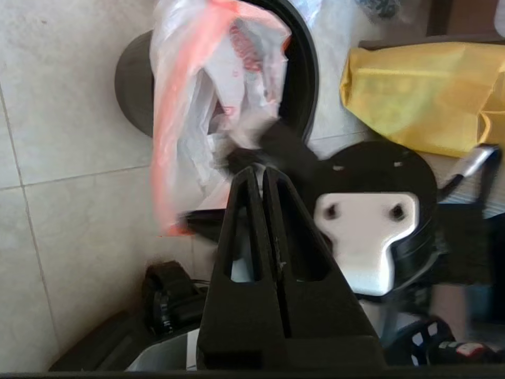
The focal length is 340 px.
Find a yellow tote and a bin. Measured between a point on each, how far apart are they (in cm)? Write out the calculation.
Yellow tote: pixel (428, 95), depth ≈ 77.5 cm
Bin: pixel (303, 77), depth ≈ 48.8 cm
Difference in the image plane ≈ 35.5 cm
Depth difference = 77.5 − 48.8 = 28.7 cm
Total distance = √(difference in the image plane² + depth difference²) = √(35.5² + 28.7²) = 45.7 cm
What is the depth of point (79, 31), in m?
0.562
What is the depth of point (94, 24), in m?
0.570
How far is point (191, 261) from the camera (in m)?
0.797
